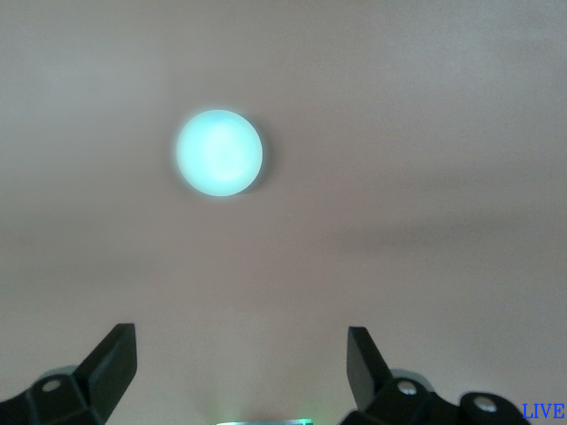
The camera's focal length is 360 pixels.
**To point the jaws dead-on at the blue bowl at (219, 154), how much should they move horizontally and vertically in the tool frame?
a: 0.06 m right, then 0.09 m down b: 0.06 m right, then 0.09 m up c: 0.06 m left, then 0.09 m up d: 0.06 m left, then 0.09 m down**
c

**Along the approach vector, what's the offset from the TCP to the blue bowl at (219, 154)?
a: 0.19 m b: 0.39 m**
b

